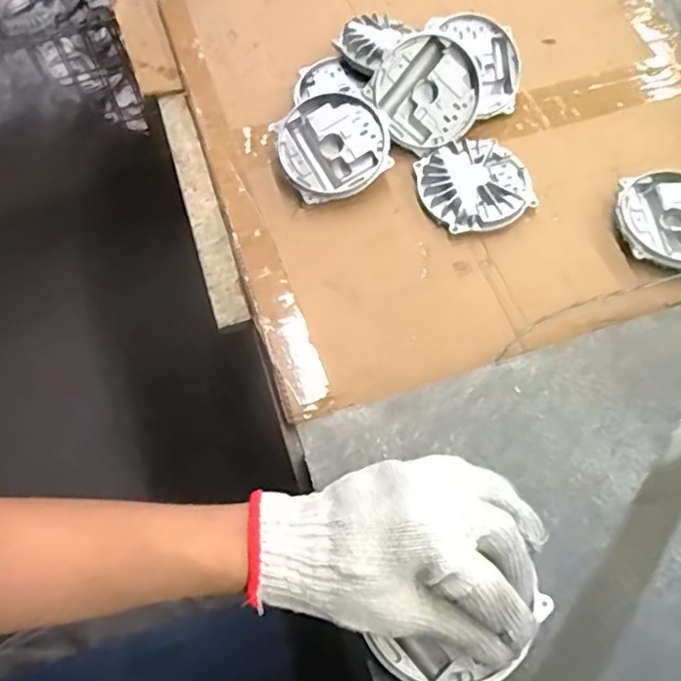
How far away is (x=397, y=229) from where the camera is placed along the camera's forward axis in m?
0.60

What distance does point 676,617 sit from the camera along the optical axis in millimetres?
385

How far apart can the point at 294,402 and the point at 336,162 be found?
10.09 inches

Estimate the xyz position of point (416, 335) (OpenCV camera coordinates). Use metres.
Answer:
(0.068, -0.004, 0.548)

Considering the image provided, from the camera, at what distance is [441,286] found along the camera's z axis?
0.57m

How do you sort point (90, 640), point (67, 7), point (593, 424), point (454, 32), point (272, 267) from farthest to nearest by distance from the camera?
1. point (67, 7)
2. point (454, 32)
3. point (272, 267)
4. point (90, 640)
5. point (593, 424)

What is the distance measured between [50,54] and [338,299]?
1.12 metres

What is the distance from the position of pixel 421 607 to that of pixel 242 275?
13.73 inches

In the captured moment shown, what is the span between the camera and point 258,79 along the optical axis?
0.70 metres

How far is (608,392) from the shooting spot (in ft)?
1.47

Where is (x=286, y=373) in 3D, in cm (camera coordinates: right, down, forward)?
(-4.6, 2.8, 52.7)

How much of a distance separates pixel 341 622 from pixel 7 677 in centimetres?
29.2

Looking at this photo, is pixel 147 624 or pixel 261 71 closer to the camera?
pixel 147 624

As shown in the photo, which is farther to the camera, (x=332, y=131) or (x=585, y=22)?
(x=585, y=22)

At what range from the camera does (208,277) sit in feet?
1.93

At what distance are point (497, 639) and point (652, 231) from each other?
0.42m

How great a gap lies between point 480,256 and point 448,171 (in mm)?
94

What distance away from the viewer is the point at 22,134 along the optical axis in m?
1.36

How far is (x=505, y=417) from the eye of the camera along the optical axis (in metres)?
0.44

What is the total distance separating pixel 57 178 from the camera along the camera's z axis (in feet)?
4.48

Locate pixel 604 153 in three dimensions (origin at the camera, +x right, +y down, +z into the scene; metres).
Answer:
(0.280, -0.198, 0.647)

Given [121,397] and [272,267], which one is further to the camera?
[121,397]

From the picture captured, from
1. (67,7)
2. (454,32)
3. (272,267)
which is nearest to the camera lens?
(272,267)
